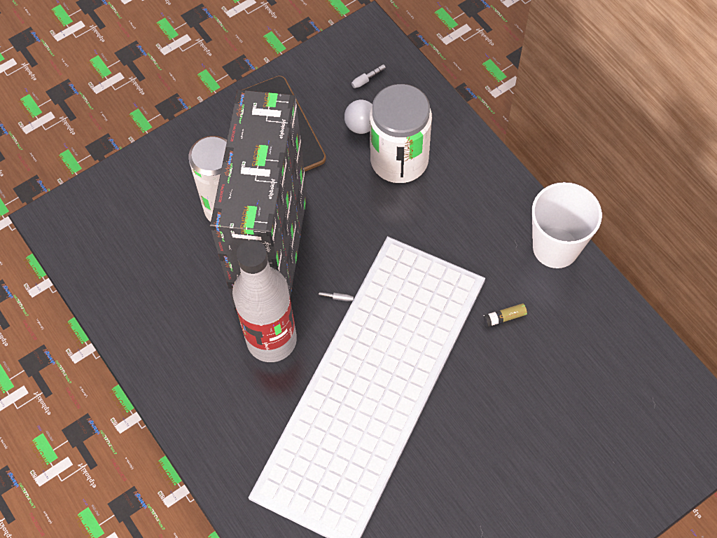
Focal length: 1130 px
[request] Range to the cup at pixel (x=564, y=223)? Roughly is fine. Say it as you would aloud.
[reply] One hundred thirty-eight centimetres.
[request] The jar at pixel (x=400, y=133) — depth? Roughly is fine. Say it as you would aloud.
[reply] One hundred thirty-two centimetres.
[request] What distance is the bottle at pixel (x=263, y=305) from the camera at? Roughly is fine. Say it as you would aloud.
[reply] One hundred nineteen centimetres.
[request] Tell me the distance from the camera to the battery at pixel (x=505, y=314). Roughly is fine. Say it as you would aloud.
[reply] One hundred thirty-four centimetres.
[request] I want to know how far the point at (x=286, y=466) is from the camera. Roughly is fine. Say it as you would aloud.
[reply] One hundred twenty-six centimetres.
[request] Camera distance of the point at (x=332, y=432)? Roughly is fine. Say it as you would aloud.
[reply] One hundred twenty-eight centimetres.
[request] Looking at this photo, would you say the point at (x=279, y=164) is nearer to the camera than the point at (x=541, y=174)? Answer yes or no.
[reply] Yes.
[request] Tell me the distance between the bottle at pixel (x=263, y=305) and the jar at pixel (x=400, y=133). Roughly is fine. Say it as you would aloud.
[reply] Twenty-eight centimetres.
